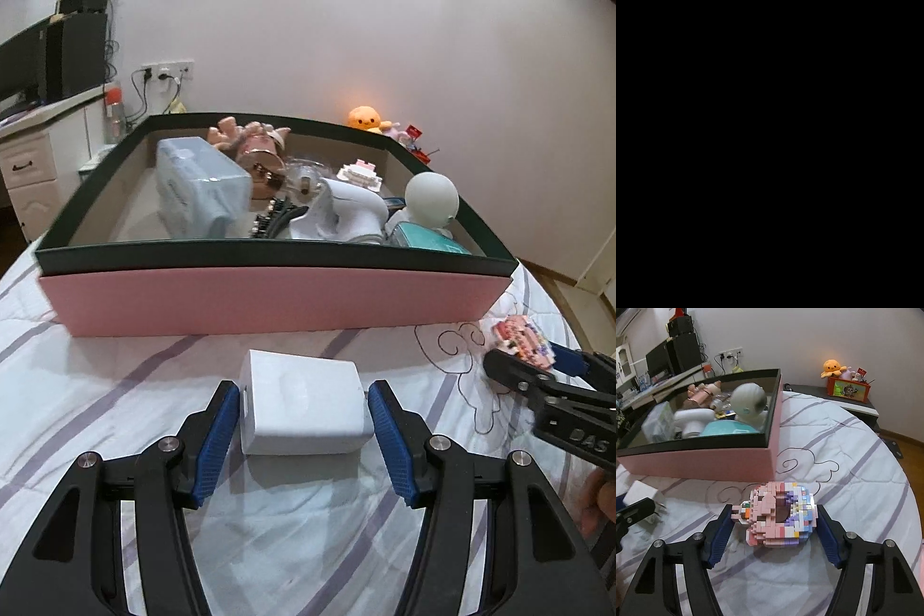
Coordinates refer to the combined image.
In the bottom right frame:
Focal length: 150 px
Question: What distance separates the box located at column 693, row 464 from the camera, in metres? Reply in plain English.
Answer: It's about 0.134 m away.

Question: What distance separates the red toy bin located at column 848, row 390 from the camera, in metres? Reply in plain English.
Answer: Maybe 0.884 m.

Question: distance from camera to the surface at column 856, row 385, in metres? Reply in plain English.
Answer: It's 0.832 m away.

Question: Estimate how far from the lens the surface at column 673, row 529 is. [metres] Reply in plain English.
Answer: It's 0.116 m away.

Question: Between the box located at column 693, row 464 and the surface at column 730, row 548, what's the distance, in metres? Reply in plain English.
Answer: I get 0.088 m.

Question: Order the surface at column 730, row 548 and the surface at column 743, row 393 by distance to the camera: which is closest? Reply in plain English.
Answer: The nearer one is the surface at column 730, row 548.

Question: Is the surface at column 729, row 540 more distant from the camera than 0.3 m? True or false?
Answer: false

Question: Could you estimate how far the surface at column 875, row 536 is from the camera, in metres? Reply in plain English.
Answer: Estimated at 0.092 m.

